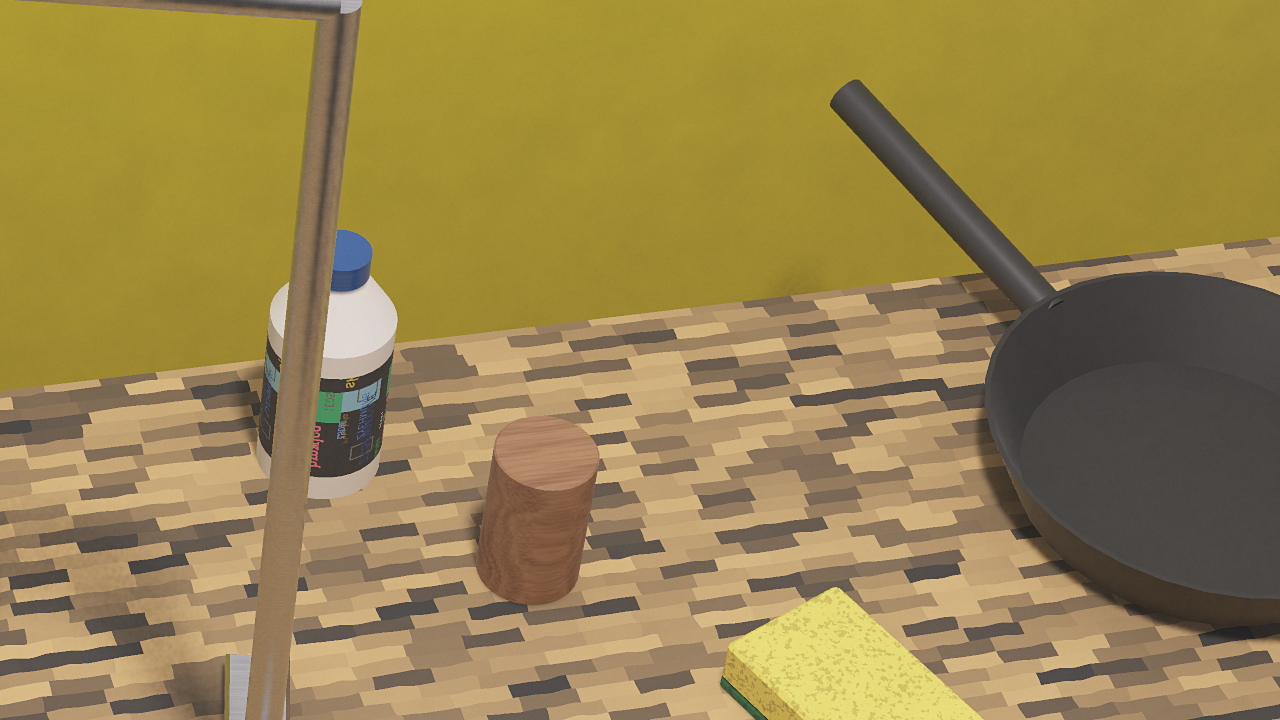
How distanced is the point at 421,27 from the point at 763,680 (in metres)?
0.532

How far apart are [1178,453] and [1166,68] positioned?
18.09 inches

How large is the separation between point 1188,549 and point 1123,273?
0.169 m

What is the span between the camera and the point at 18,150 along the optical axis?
209.6cm

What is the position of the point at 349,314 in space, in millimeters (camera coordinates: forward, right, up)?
(1782, -138, 22)

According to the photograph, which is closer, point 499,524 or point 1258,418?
point 499,524

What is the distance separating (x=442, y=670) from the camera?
1.775m

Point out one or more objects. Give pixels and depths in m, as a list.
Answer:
- bottle (342,375): 1.792 m

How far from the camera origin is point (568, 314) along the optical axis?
2.327m

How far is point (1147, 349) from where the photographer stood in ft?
6.568

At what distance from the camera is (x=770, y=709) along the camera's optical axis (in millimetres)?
1765

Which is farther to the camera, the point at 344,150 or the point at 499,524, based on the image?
the point at 499,524

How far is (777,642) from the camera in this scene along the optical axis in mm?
1778

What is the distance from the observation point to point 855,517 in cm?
189.1

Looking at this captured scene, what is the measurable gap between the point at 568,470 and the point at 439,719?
132mm

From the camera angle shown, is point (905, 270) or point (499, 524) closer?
point (499, 524)

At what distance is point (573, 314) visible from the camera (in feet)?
7.640

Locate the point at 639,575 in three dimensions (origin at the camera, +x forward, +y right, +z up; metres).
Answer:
(1.839, 0.000, -0.106)
